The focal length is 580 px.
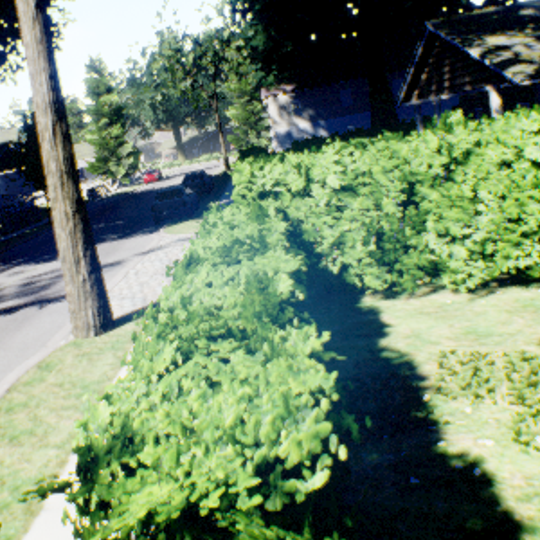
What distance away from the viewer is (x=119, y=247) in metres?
22.9

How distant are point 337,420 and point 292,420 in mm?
598

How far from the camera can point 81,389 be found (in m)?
9.05

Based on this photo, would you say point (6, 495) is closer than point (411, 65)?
Yes

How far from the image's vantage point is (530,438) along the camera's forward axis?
6.47 meters

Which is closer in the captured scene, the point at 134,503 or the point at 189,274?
the point at 134,503

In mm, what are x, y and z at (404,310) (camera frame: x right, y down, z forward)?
(2276, 640, 10756)

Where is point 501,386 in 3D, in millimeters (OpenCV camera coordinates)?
(2715, 1336, 7660)

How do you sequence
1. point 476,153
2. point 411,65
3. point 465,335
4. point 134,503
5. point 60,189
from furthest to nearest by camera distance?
1. point 411,65
2. point 60,189
3. point 476,153
4. point 465,335
5. point 134,503

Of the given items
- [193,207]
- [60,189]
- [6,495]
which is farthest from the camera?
[193,207]

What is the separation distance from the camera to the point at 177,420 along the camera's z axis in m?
2.78

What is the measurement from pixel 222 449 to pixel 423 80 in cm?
2080

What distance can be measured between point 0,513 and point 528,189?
9.40m

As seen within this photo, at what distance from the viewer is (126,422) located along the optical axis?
3.35 meters

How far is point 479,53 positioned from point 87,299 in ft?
36.3

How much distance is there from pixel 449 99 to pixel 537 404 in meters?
55.2

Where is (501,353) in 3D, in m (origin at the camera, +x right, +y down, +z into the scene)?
(3.05, 1.06, 8.53)

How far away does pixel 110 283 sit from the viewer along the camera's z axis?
16.6 metres

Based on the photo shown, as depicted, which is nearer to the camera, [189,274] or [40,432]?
[189,274]

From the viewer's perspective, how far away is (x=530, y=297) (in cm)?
1046

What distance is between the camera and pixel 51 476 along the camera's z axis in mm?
6720

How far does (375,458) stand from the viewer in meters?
6.51

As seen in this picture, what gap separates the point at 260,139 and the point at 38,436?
69894 millimetres
